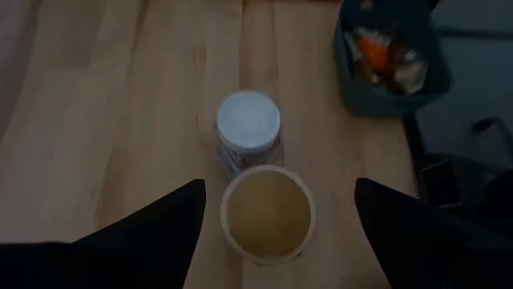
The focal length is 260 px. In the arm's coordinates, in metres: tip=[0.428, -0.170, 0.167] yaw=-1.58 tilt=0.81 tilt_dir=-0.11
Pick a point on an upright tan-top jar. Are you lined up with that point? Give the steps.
Upright tan-top jar: at (267, 213)
Where the gripper would land, going straight down: (266, 217)
Error right in the picture ≈ 0.001 m
Error up in the picture ≈ 0.003 m
Picture right, in the arm's axes = (cos(yaw), sin(yaw)) = (cos(-1.58), sin(-1.58)) = (-0.009, -1.000)
Picture up, in the arm's axes = (-sin(yaw), cos(yaw)) = (1.000, -0.009)
Move = error right × picture right + error up × picture up = 0.001 × (-0.009, -1.000) + 0.003 × (1.000, -0.009) = (0.003, -0.001) m
New position = tip + move = (0.428, -0.170) + (0.003, -0.001) = (0.431, -0.171) m
Distance to move = √(0.003² + (-0.001)²) = 0.003 m
Lined up (within 0.02 m)? 0.003 < 0.02, so yes
